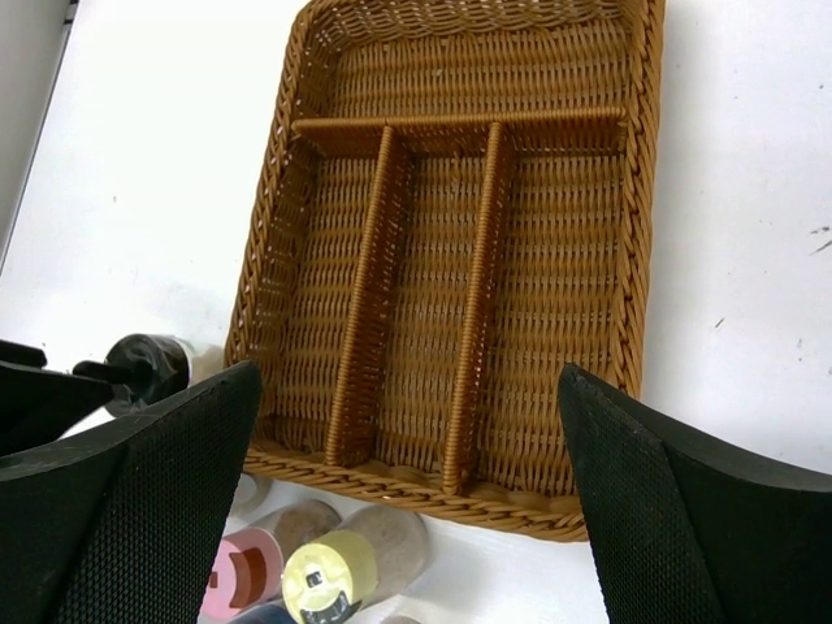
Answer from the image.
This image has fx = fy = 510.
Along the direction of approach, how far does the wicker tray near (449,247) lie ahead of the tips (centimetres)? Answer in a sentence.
The forward distance from the fingertips along the tool axis to the wicker tray near (449,247) is 21.7 cm.

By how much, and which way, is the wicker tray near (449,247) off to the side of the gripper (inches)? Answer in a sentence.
I need to move sideways to line up with the wicker tray near (449,247), and the move is 0.8 in right.

